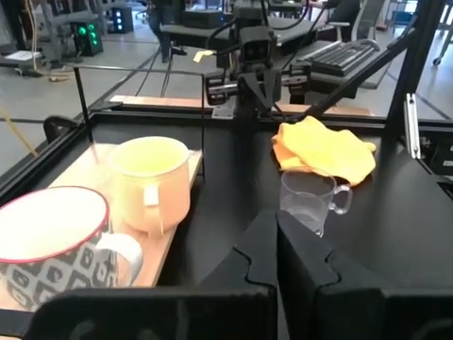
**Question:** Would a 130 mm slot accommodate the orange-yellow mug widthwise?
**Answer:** yep

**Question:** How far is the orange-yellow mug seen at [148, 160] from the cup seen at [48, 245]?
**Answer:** 170 mm

